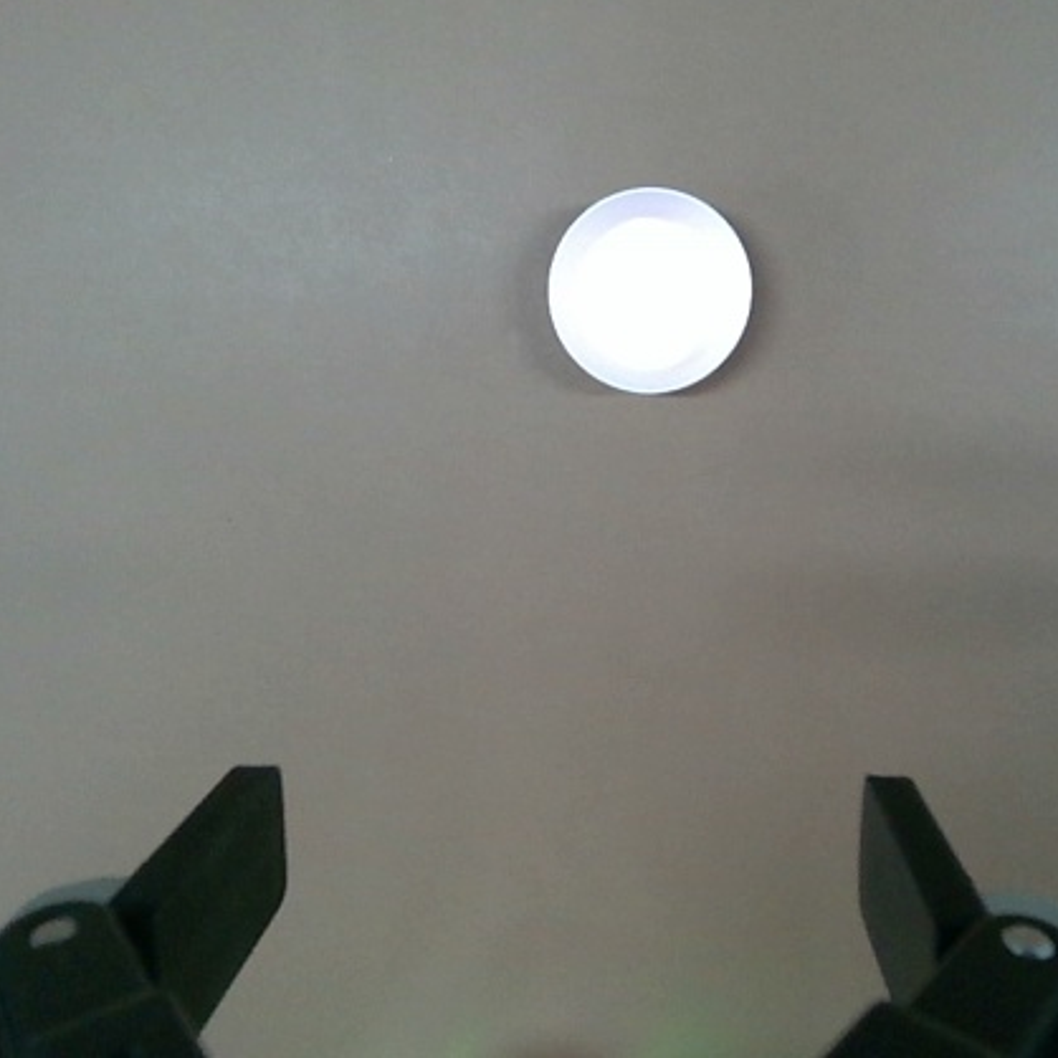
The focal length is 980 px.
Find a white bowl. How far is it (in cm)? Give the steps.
Location: (651, 292)
Opposite edges: (650, 188), (650, 396)
Span in pixels = 396 - 188 = 208 px
Actual span ≈ 12.4 cm
Depth = focal length · actual span / span in pixels = 980 · 12.4 / 208 = 58.4 cm
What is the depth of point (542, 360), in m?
0.629
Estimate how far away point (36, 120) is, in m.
0.614
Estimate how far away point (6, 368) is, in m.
0.637
